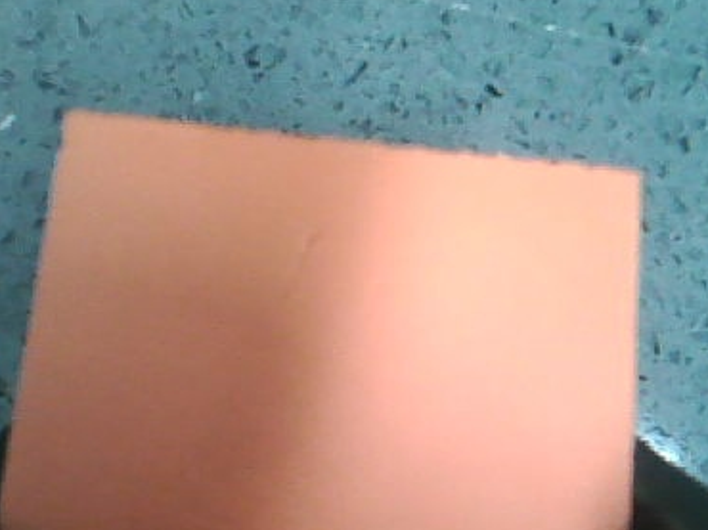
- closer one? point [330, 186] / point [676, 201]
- point [330, 186]
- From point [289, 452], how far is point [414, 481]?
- 12 millimetres
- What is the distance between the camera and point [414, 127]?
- 158 millimetres
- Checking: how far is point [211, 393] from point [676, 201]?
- 96 millimetres
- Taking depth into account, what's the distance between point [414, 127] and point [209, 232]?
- 74 millimetres
